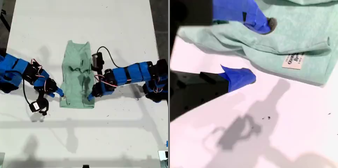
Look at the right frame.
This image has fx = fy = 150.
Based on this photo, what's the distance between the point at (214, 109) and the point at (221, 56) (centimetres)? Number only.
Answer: 7.9
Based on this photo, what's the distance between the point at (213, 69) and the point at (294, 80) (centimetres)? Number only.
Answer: 11.7
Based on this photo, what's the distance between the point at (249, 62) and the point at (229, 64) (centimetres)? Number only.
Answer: 3.1
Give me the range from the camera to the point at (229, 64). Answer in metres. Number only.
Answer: 0.204
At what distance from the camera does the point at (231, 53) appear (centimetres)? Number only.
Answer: 20.7
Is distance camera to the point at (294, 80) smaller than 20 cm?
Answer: yes
